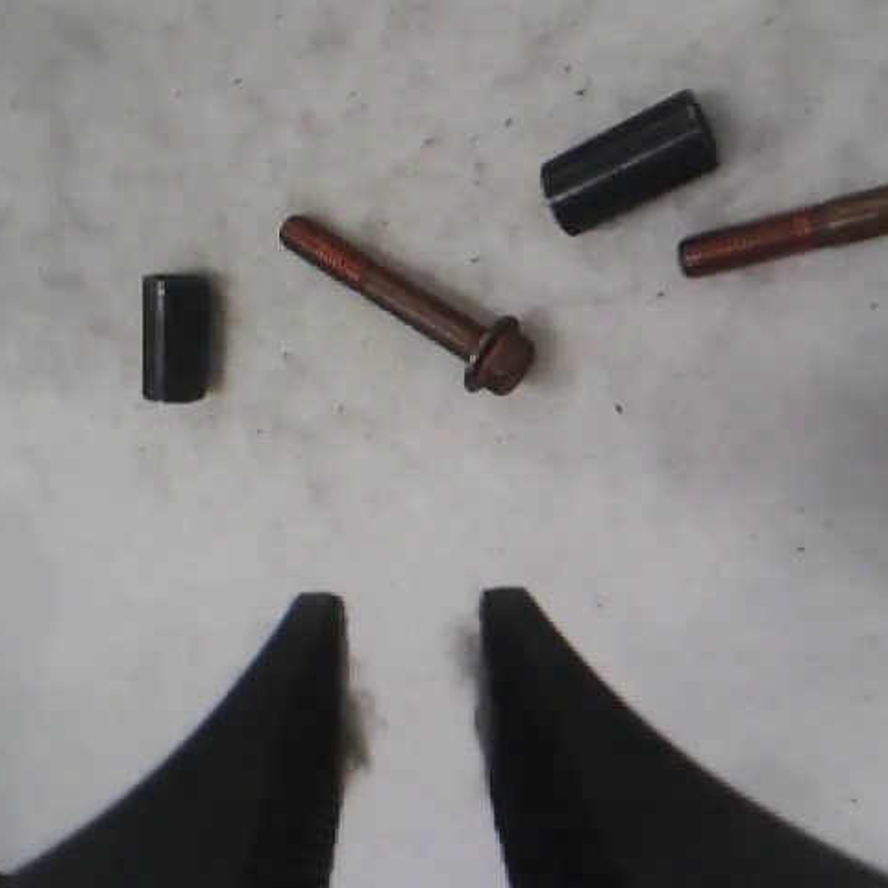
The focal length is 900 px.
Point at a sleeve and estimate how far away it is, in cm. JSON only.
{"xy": [178, 333], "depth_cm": 25.1}
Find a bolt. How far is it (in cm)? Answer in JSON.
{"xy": [406, 306], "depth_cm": 22.4}
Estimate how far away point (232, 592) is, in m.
0.280
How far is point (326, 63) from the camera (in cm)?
23.0
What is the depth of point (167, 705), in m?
0.302
